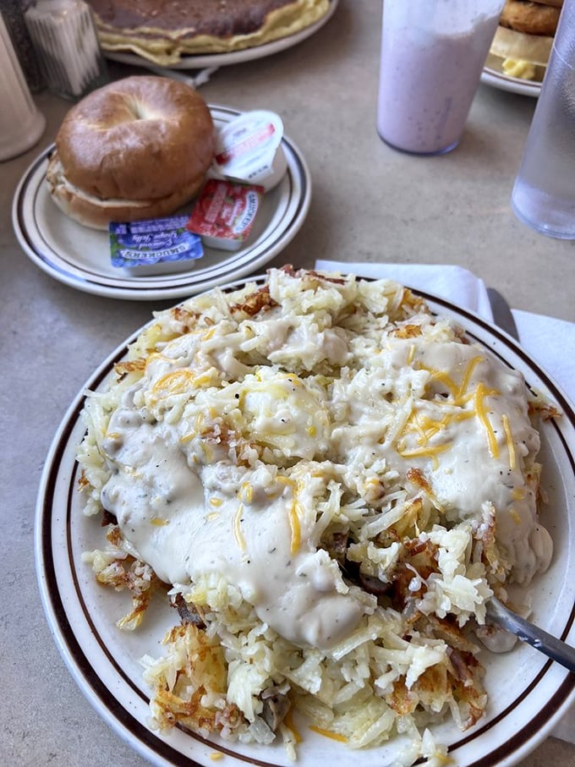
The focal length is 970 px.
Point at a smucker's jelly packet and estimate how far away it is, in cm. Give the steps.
Pixel: (154, 245)
Opposite edges: (110, 244), (202, 245)
Size in pixels = √((202 − 110)² + (245 − 244)²) = 92 px
Real size ≈ 5.1 cm
Depth = focal length × real size ÷ size in pixels = 970 × 5.1 ÷ 92 = 53.8 cm
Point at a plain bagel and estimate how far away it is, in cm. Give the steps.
Pixel: (131, 151)
Opposite edges: (53, 197), (207, 107)
Size in pixels = √((207 − 53)² + (197 − 107)²) = 178 px
Real size ≈ 10.1 cm
Depth = focal length × real size ÷ size in pixels = 970 × 10.1 ÷ 178 = 55.0 cm
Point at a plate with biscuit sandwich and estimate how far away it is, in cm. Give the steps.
Pixel: (146, 187)
Opposite edges: (14, 202), (309, 179)
Size in pixels = √((309 − 14)² + (202 − 179)²) = 296 px
Real size ≈ 16.8 cm
Depth = focal length × real size ÷ size in pixels = 970 × 16.8 ÷ 296 = 55.1 cm
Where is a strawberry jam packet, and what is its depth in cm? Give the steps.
Pixel: (225, 213)
Opposite edges: (202, 241), (251, 185)
Size in pixels = √((251 − 202)² + (241 − 185)²) = 74 px
Real size ≈ 4.2 cm
Depth = focal length × real size ÷ size in pixels = 970 × 4.2 ÷ 74 = 55.1 cm
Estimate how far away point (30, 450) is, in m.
0.481
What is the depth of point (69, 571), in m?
0.399
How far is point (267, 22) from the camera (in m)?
0.661
